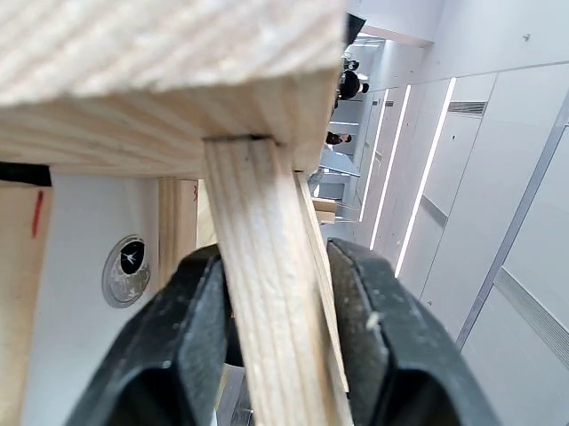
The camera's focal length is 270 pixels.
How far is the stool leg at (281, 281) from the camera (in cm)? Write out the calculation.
Actual size: about 2.4 cm
Edge pixels: (228, 292), (315, 275)
Size in the image = sqrt((315 - 228)^2 + (292 - 275)^2) = 89 px
Distance = focal length * actual size / size in the image = 270 * 2.4 / 89 = 7.3 cm
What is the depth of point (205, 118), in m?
0.06
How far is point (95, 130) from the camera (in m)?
0.07
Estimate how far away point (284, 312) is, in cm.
7.3
